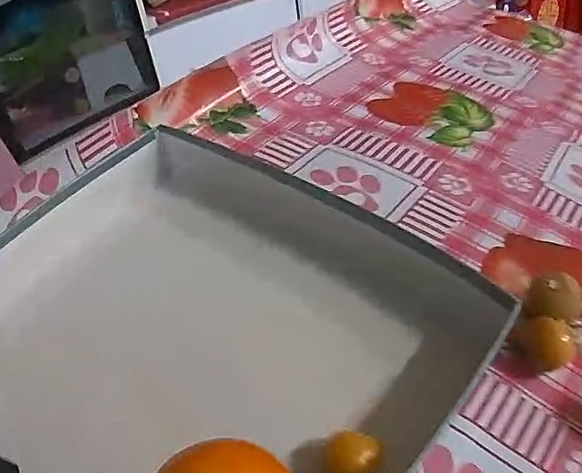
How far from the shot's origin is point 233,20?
1567 mm

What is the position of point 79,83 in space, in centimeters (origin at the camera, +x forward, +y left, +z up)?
(138.0, 58.7, 47.8)

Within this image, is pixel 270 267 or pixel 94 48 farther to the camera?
pixel 94 48

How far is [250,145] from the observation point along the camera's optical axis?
33.2 cm

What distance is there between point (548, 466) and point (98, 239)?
24.6 cm

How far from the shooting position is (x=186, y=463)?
3.93 inches

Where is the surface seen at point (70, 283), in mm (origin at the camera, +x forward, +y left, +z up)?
(248, 113, -21)

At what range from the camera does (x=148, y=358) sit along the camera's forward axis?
211 mm

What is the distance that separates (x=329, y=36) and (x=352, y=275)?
0.887 ft

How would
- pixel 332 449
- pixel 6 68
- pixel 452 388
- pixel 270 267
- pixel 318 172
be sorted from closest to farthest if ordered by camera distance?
pixel 332 449, pixel 452 388, pixel 270 267, pixel 318 172, pixel 6 68

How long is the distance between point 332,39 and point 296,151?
15.8cm

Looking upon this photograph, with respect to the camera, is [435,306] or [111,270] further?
[111,270]

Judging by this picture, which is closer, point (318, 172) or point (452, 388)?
point (452, 388)

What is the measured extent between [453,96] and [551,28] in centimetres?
26.3

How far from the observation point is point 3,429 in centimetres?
18.6

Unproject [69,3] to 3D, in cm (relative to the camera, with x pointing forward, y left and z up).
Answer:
(124.4, 56.7, 68.6)

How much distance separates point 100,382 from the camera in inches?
7.98

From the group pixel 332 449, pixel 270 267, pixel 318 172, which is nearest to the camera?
pixel 332 449

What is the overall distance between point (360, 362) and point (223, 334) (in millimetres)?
60

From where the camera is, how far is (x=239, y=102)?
1.176 feet

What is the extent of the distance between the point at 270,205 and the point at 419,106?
0.17 meters

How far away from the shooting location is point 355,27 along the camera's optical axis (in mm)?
446

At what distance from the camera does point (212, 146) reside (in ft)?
0.88
